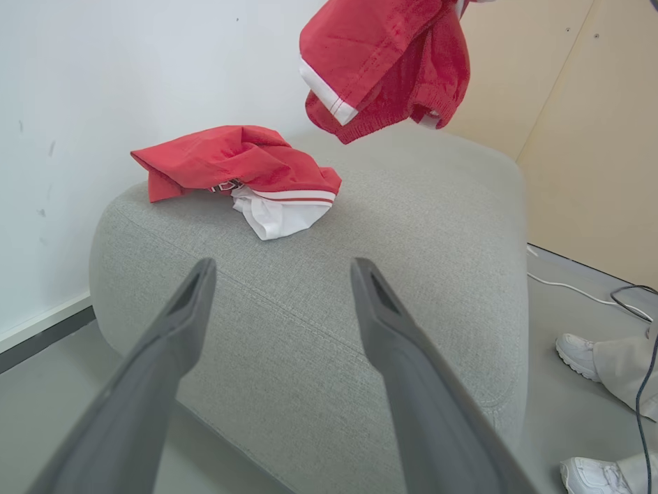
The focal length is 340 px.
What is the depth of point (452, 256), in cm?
40.6
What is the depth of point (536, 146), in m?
1.246
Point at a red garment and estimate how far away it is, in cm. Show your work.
Position in the image: (384, 68)
Edge pixels: (300, 67), (468, 67)
Span in the image = 468 - 300 = 168 px
Real span ~ 13.8 cm
Distance = focal length * real span / span in the image = 340 * 13.8 / 168 = 27.9 cm
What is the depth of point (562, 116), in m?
1.167
